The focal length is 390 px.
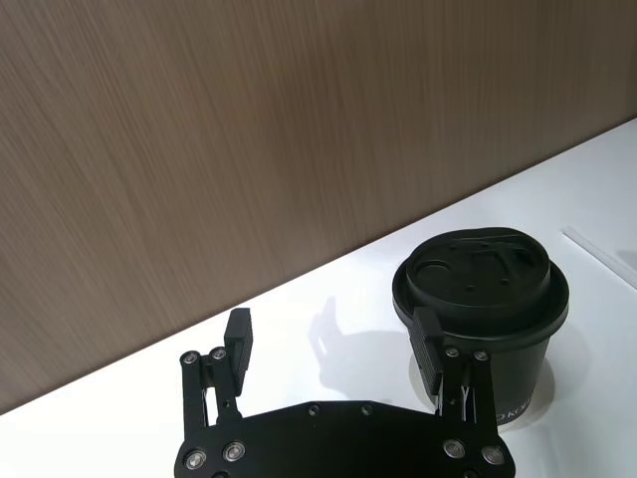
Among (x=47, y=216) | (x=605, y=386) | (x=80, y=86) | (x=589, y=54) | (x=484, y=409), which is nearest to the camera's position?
(x=484, y=409)

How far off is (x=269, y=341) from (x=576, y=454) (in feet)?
0.753

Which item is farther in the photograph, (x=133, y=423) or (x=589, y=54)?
(x=589, y=54)

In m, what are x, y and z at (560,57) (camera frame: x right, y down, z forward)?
(0.300, -0.226, 0.477)

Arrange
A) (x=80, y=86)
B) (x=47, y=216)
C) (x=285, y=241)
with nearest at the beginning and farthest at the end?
(x=80, y=86), (x=47, y=216), (x=285, y=241)

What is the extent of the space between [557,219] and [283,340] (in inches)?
12.17

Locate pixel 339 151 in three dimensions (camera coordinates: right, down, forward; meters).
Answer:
(0.022, -0.089, 0.392)

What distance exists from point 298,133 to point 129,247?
180mm

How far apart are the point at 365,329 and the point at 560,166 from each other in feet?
1.204

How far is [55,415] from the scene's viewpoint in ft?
1.055

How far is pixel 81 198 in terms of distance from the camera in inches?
11.97

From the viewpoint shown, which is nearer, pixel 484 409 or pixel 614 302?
pixel 484 409

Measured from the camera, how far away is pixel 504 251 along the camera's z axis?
0.207 m

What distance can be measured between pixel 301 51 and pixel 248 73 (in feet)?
0.169

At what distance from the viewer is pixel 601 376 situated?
0.250 m

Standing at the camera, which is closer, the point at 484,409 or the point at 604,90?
the point at 484,409

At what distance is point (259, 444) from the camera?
11.3cm

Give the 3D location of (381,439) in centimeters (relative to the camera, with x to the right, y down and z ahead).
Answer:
(1.9, 5.8, 11.3)

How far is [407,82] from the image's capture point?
396 mm

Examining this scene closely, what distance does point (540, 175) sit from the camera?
496 mm

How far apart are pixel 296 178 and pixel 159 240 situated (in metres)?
0.138

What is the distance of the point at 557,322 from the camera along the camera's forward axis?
0.179 meters

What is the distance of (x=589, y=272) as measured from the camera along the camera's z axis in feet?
1.092
